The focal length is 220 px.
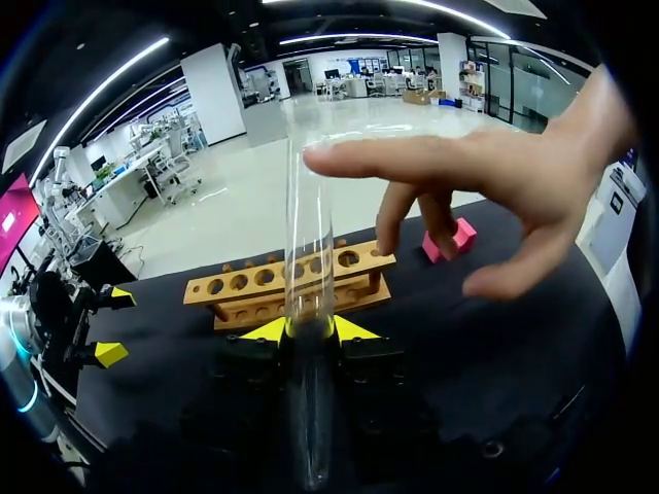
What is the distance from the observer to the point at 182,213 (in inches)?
86.92

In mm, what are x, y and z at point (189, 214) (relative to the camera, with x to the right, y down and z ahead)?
(-1417, -282, 2148)

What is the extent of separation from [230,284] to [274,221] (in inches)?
63.24

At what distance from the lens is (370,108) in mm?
4348

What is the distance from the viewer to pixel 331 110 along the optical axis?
450.4cm

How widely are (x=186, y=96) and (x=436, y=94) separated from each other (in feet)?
21.770

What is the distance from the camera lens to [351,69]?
16.694ft

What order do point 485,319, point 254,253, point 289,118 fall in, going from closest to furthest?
point 485,319 < point 254,253 < point 289,118

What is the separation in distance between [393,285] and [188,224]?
2.256 m

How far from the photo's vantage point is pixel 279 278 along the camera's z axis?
0.216 m

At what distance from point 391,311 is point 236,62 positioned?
19.078ft

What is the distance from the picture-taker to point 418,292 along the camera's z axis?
261 mm

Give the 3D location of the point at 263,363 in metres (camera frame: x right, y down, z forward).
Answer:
(-0.021, 0.049, 0.073)

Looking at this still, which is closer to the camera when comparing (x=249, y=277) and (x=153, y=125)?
(x=249, y=277)

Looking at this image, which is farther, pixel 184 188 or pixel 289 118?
pixel 289 118

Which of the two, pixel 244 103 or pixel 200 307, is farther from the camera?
pixel 244 103

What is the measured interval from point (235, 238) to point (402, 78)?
6.518 m

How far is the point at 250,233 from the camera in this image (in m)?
1.732

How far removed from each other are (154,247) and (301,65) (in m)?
6.150

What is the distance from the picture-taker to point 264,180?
2398 millimetres

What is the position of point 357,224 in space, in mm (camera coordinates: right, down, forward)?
(318, -113, 1640)

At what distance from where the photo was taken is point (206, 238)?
5.822ft

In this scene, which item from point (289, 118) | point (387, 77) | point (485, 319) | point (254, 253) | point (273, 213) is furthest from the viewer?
point (387, 77)
